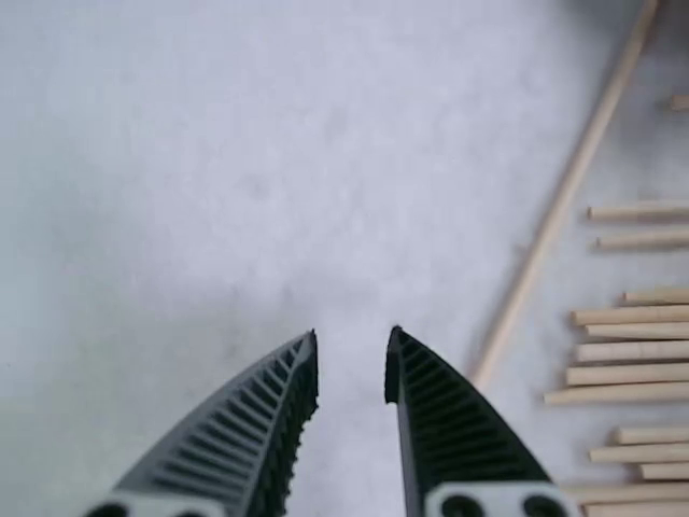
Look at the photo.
Of the surface at (180,463) and the surface at (310,102), the camera is closer to the surface at (180,463).
Going straight from the stray stick at (560,210) to the surface at (180,463) covers 5.8 inches.
The estimated distance from the surface at (573,388) to the surface at (310,102) is 5.6 inches.
The camera sees the surface at (596,461) at a depth of 6.2 inches.
